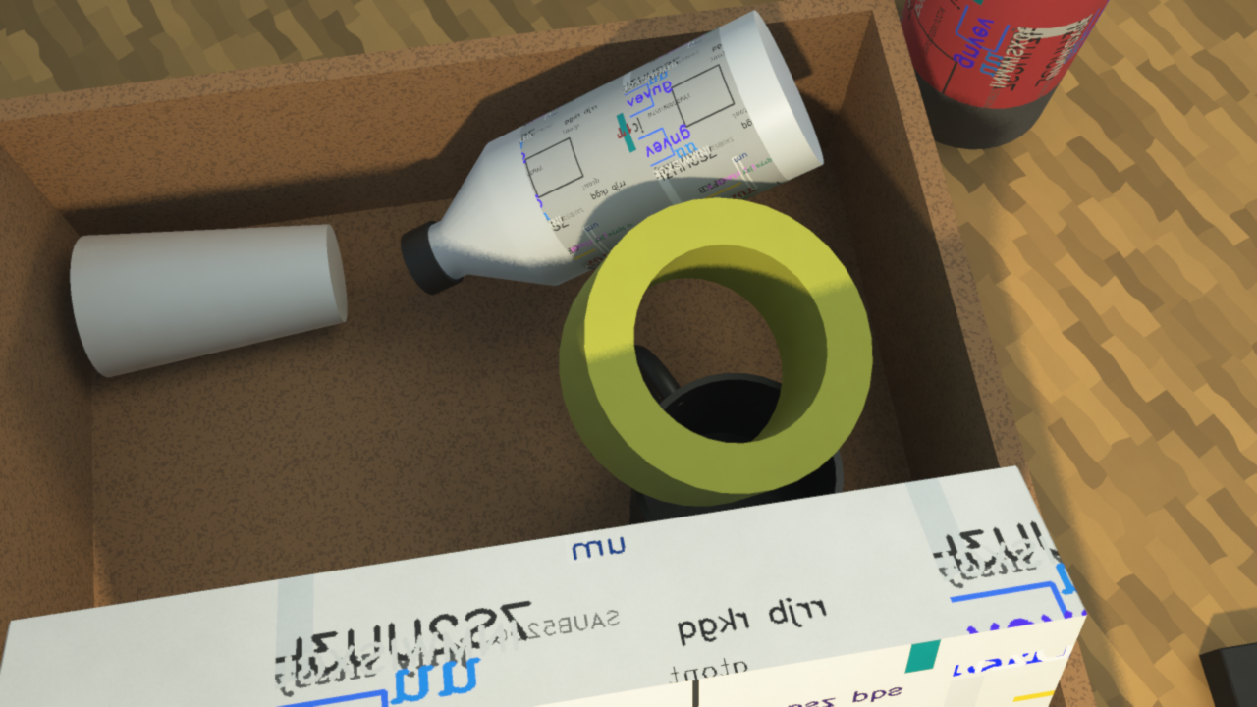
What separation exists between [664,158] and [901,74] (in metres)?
0.122

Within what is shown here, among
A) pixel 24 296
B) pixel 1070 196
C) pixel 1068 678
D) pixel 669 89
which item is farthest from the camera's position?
pixel 1070 196

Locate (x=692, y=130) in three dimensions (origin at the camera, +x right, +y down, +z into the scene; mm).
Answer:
(25, -86, 489)

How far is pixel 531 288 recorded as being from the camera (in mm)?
632

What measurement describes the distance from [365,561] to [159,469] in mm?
108

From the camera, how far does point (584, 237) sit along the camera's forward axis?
513 millimetres

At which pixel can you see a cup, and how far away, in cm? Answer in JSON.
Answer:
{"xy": [201, 292], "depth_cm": 56.4}

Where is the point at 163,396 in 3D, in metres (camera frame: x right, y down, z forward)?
(-0.222, 0.020, 0.608)

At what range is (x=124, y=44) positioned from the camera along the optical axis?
68.3 centimetres

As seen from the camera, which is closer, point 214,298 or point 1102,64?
point 214,298

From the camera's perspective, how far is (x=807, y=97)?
61.4cm

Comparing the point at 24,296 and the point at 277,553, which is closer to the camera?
the point at 24,296

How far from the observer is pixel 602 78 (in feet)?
1.869

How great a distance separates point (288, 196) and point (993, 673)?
407 mm

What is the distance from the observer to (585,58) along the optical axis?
1.816 ft

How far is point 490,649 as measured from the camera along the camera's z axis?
35.4 cm

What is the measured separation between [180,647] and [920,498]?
0.722ft

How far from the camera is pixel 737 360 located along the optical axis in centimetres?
61.9
